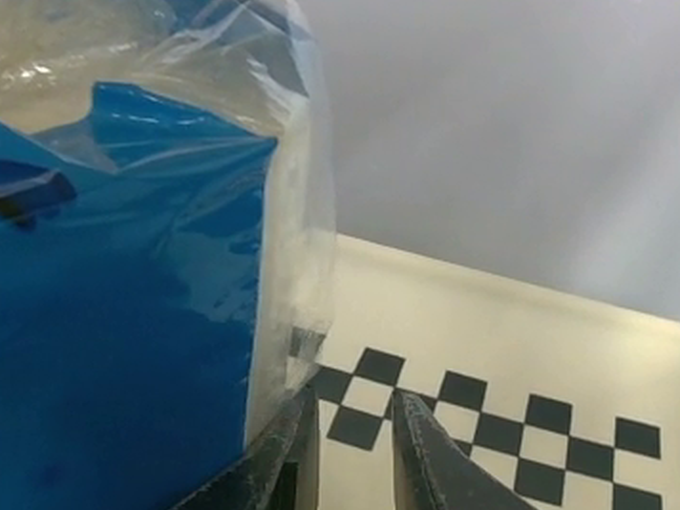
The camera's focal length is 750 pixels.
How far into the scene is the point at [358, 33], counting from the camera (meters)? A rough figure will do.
Its depth is about 0.33 m.

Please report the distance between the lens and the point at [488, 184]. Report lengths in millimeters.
Roughly 335 mm.

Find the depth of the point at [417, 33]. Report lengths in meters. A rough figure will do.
Close to 0.32 m.

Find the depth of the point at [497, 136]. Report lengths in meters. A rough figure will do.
The point at [497, 136] sits about 0.32 m away.

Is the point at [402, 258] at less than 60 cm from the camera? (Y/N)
Y

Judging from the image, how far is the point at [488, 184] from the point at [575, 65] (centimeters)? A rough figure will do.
The distance is about 6 cm.

